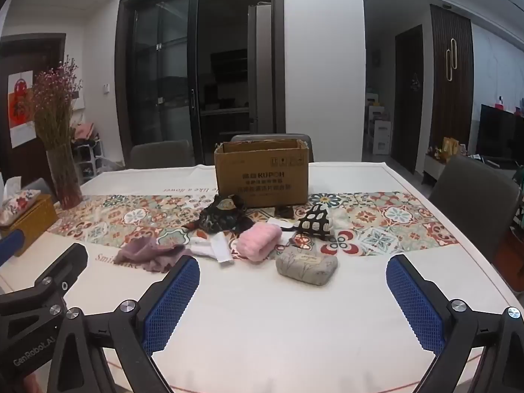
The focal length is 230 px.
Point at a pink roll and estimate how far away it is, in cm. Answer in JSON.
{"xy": [258, 240], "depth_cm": 40.3}
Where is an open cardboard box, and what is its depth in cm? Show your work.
Location: (262, 173)
Opposite edges: (215, 171), (308, 173)
Apparent size = √((308 - 215)² + (173 - 171)²) = 93 px
Actual size ≈ 23.0 cm
Depth = focal length × actual size / apparent size = 230 × 23.0 / 93 = 56.9 cm
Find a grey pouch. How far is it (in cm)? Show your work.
Location: (307, 266)
Opposite edges: (278, 257), (333, 273)
Apparent size = √((333 - 278)² + (273 - 257)²) = 57 px
Actual size ≈ 9.7 cm
Depth = focal length × actual size / apparent size = 230 × 9.7 / 57 = 39.1 cm
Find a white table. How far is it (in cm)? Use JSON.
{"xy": [289, 325], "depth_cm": 28.4}
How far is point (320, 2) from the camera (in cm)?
126.0
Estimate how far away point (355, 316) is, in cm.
29.2
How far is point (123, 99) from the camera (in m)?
1.587
